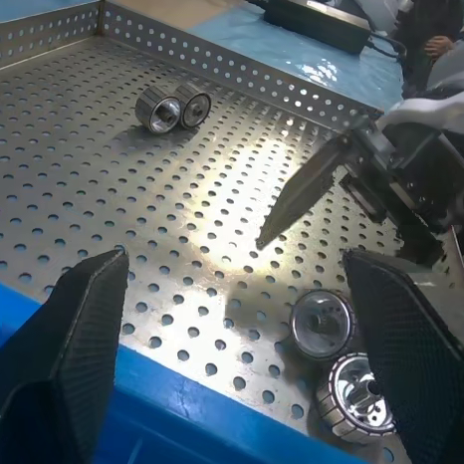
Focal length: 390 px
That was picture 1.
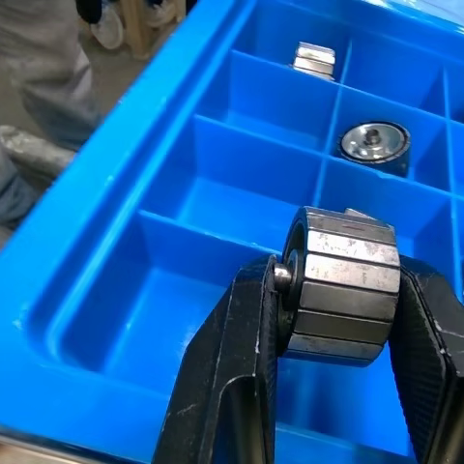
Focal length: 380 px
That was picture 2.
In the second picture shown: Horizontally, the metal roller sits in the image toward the right.
